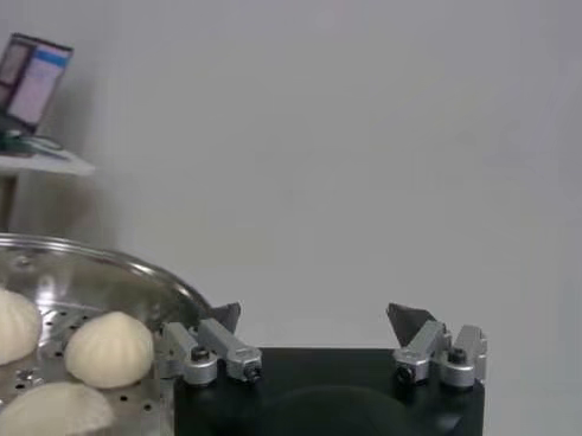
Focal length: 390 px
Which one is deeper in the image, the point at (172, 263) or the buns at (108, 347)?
point at (172, 263)

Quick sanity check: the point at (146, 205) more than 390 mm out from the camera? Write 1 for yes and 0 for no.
1

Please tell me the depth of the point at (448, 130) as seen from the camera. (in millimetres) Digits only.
459

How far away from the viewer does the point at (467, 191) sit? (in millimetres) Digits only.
439

